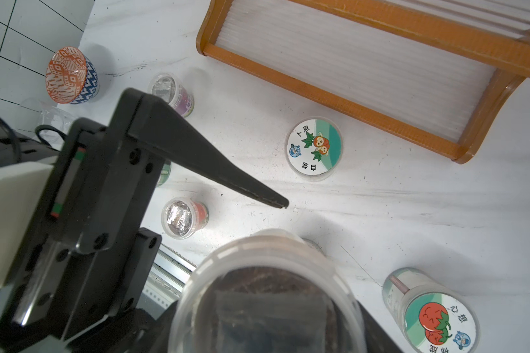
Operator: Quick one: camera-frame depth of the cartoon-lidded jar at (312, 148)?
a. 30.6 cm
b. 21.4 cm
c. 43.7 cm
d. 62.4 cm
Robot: a.
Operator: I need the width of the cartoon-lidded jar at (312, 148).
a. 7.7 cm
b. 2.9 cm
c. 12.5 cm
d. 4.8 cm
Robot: a.
